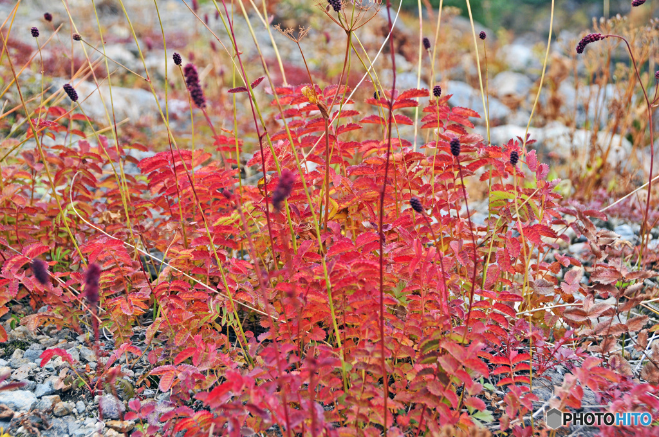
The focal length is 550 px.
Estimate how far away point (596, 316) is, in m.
0.440
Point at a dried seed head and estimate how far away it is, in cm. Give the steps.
Pixel: (92, 284)
Endpoints: (91, 306), (94, 263)
Size in the image = sqrt((94 - 91)^2 + (306 - 263)^2) = 43 px
Real size: about 2.4 cm
Distance from the camera = focal length * real size / size in the image = 550 * 2.4 / 43 = 30.7 cm
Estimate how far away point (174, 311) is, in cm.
46.1
